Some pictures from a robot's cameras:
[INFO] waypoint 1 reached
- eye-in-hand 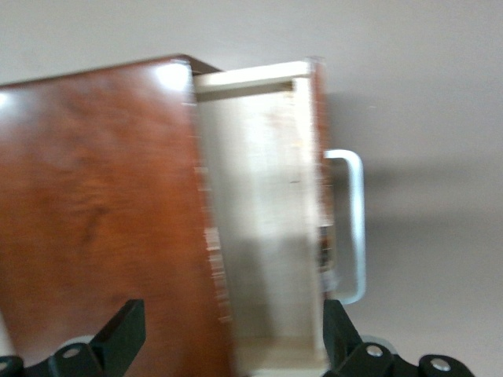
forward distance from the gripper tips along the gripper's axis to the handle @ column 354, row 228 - 29.0 centimeters.
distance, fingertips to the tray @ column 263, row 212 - 18.0 centimeters.
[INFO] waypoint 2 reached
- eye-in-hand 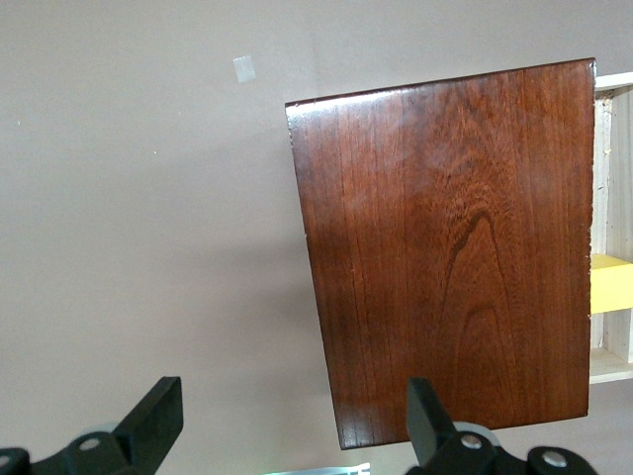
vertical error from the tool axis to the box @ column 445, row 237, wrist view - 5.0 centimeters up.
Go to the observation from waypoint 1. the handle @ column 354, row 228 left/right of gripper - Right.
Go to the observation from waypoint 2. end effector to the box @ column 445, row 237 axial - 18.2 centimeters.
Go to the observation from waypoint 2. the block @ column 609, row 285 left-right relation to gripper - Right.
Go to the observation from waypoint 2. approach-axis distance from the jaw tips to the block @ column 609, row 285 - 23.5 centimeters.
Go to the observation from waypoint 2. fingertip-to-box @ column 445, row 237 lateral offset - 12.2 centimeters right.
